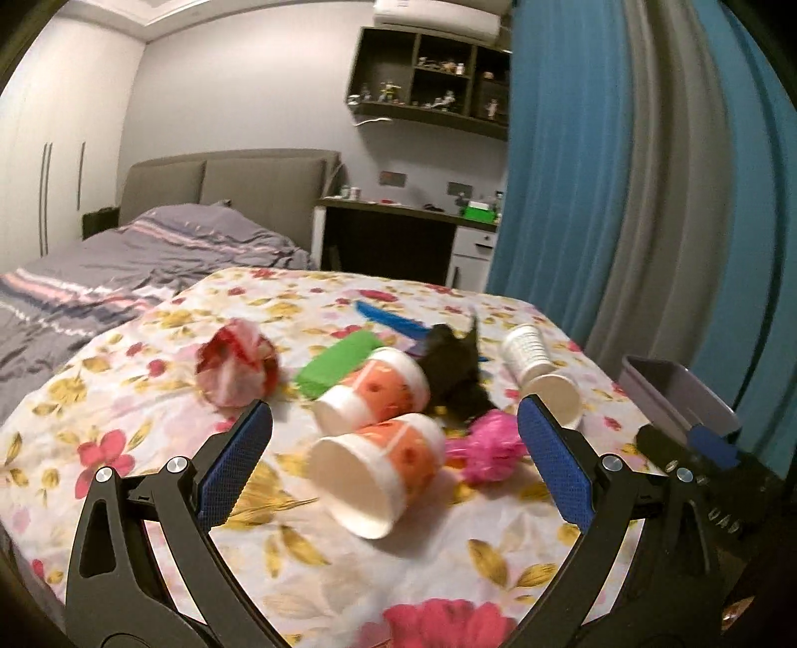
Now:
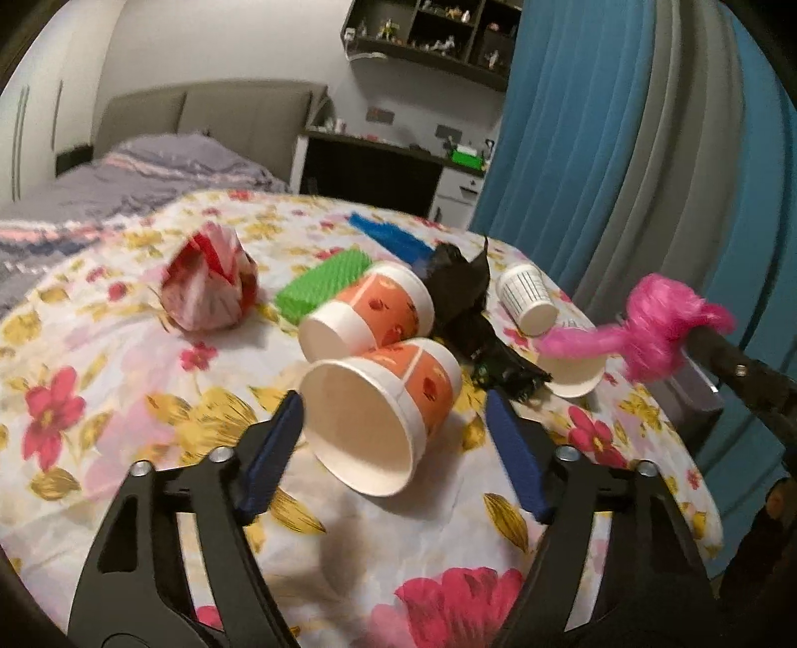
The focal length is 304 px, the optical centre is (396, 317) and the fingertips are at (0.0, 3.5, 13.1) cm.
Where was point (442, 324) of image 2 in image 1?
[438, 395]
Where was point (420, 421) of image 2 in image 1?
[399, 482]
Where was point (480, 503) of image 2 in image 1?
[464, 547]
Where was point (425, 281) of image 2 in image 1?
[422, 360]
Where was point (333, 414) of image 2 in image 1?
[336, 476]
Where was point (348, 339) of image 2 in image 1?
[351, 417]
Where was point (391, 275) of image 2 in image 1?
[388, 360]
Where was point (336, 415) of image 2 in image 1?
[338, 477]
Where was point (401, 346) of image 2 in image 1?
[391, 422]
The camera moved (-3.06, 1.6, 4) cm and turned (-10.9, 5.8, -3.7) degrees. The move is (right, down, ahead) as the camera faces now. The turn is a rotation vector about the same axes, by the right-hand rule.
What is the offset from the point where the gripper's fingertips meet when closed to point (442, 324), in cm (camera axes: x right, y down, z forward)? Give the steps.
Same point in image 1: (438, 395)
Lens distortion: small
Corrected for the turn = (438, 395) rotated by (10.9, -5.8, 3.7) degrees = (403, 337)
Disparity in x = 403 - 442 = -39 px
Pixels from centre = 403 - 396 = 7 px
Depth = (focal length · move right - pixels from centre · move ahead) / disparity = (304 · (-3.06) - 7 · 4) / (-39) = (-930.24 - 28) / (-39) = -958.24 / (-39) = 24.6 cm
Right of the camera = (x - centre x) · depth / focal length = (442 - 396) · 24.6 / 304 = 3.7 cm
Down from the camera = (y - centre y) · depth / focal length = (324 - 317) · 24.6 / 304 = 0.6 cm
Offset = (right, down, depth) - fingertips = (3.7, 0.6, 24.6) - (0.0, 3.5, 13.1) = (3.7, -2.9, 11.5) cm
Between the fingers? no
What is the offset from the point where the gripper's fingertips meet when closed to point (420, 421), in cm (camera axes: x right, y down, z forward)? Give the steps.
Same point in image 1: (399, 482)
Lens distortion: significant, but it mostly cancels in the depth
Corrected for the turn = (399, 482) rotated by (10.9, -5.8, 3.7) degrees = (361, 413)
Disparity in x = 361 - 420 = -59 px
Pixels from centre = 361 - 396 = -35 px
Depth = (focal length · move right - pixels from centre · move ahead) / disparity = (304 · (-3.06) - (-35) · 4) / (-59) = (-930.24 - (-140)) / (-59) = -790.24 / (-59) = 13.4 cm
Right of the camera ≈ 1.1 cm
Down from the camera ≈ 4.8 cm
Offset = (right, down, depth) - fingertips = (1.1, 4.8, 13.4) - (0.0, 3.5, 13.1) = (1.1, 1.3, 0.3) cm
Between the fingers? maybe
